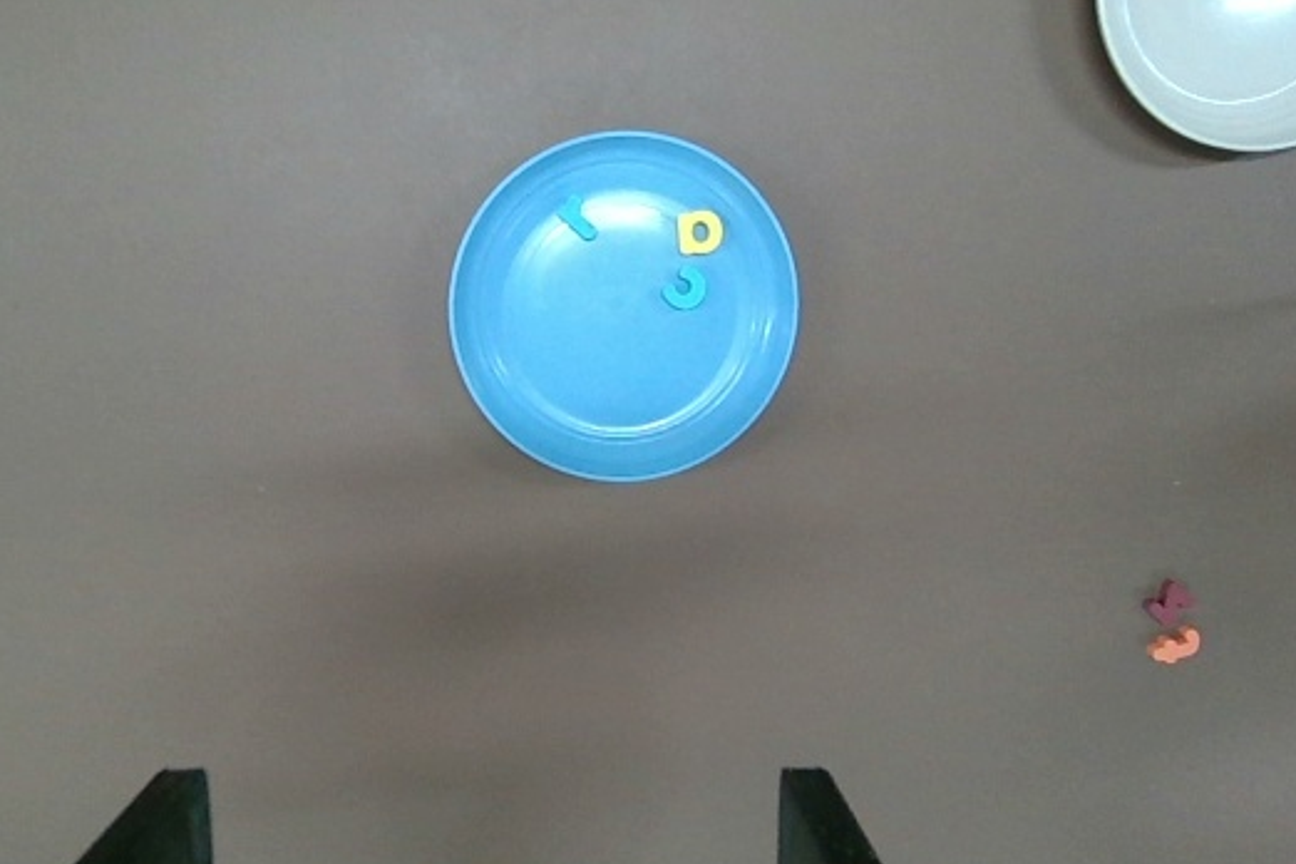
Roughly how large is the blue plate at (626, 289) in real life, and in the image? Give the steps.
Actual size ≈ 19.7 cm
Edges: (624, 132), (624, 480)
Apparent size = 480 - 132 = 348 px
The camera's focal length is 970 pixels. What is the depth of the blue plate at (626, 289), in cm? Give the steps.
Distance from the camera = focal length · actual size / apparent size = 970 · 19.7 / 348 = 54.9 cm
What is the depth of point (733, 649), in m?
0.611
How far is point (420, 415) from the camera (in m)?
0.577
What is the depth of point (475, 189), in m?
0.552
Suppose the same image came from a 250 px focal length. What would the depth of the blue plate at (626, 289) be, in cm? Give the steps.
Distance from the camera = focal length · actual size / apparent size = 250 · 19.7 / 348 = 14.2 cm
